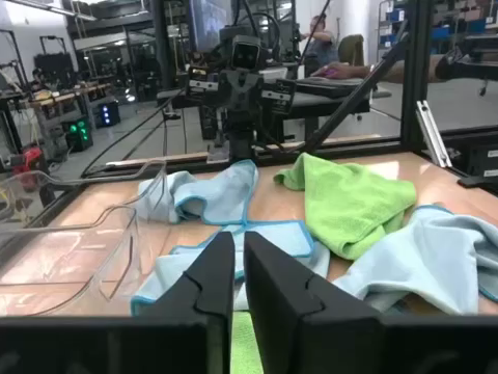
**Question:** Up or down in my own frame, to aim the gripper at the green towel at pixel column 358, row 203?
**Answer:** down

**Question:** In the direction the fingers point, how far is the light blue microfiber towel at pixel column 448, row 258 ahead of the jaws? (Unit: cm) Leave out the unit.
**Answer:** 19.2

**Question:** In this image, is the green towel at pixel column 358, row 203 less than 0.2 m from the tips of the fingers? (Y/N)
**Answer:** N

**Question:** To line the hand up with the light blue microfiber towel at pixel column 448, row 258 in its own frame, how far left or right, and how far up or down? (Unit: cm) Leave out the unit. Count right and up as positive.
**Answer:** 22.9, -12.1

